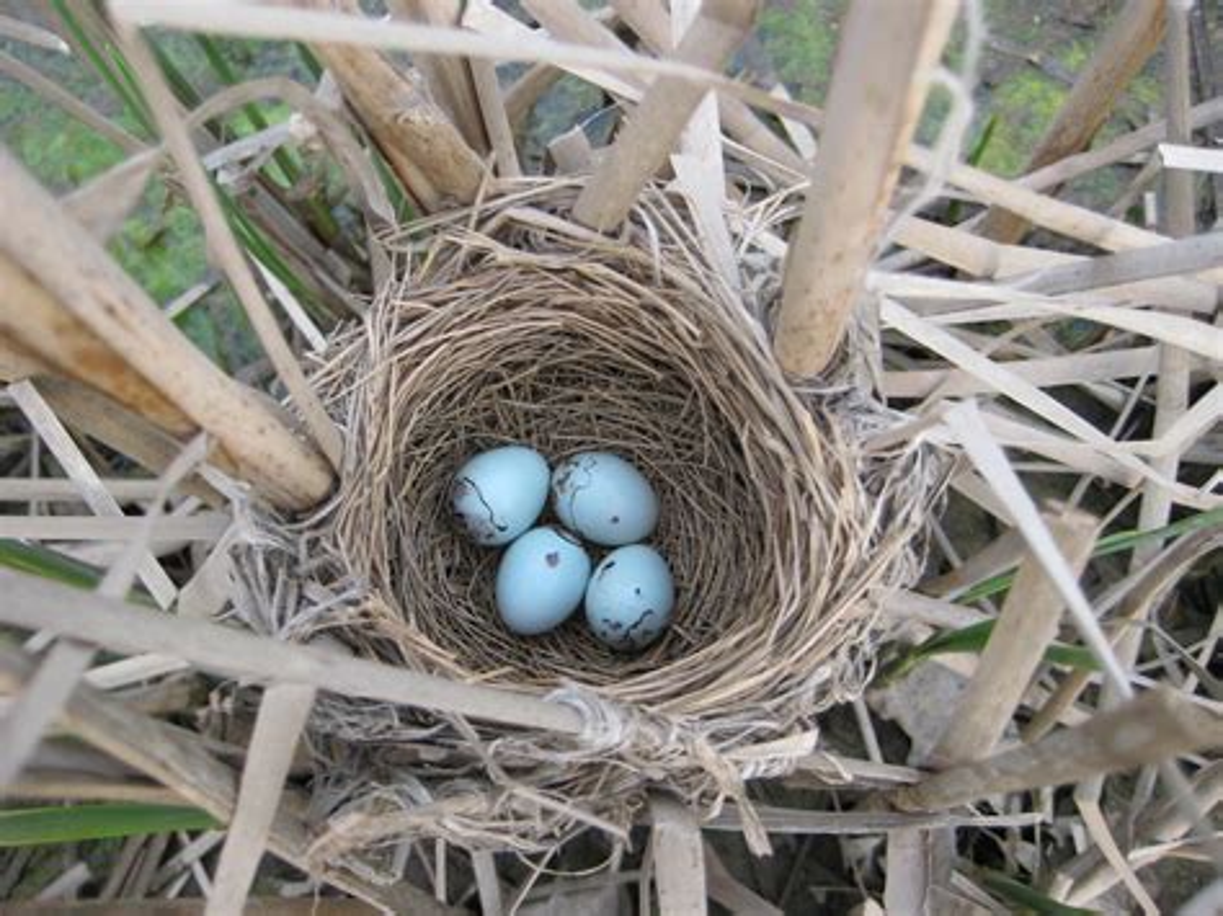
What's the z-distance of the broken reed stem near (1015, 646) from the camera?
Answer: Its depth is about 34.2 centimeters.
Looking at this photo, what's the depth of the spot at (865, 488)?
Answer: The camera is 37.7 centimeters from the spot at (865, 488).
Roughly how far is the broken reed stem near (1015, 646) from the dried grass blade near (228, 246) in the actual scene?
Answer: The distance is about 15.4 centimeters.
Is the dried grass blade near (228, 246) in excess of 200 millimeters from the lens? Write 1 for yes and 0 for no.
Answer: 1
